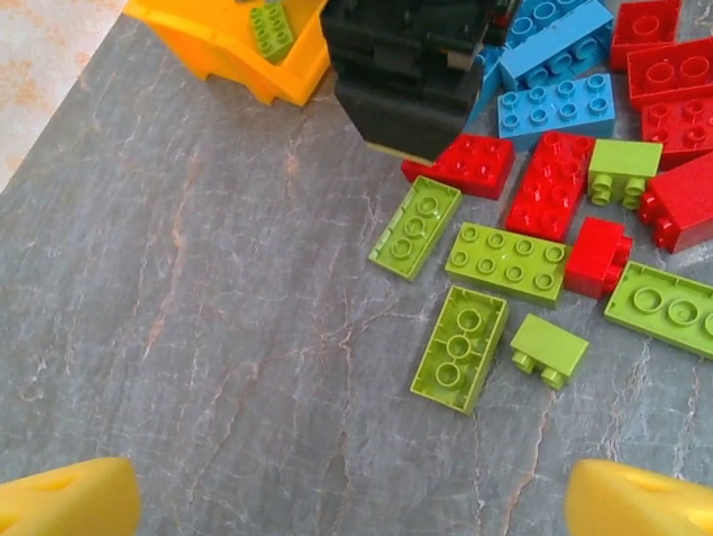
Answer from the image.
**How far forward is the orange bin at 188,29, measured from the fingertips along where the gripper points? Reply in plain English.**
Around 35.2 cm to go.

**How close are the fingertips to the green lego at 708,322, distance-wise? Reply in plain English.**
23.3 cm.

**Please report the distance between the lens and the studs-up lime lego at 511,263. Reply in plain English.**
Around 28.4 cm.

**Right or left: which way to slide the gripper toward the studs-up lime lego at 511,263? Reply in plain English.**
right

**Does pointing the jaws straight at the orange bin at 188,29 require an upward or a downward shift in the gripper camera image? Reply in plain English.**
The answer is up.

**How far apart sideways are the gripper tips and the orange bin at 188,29, and in what direction? Reply in plain English.**
I'd say 12.1 cm left.

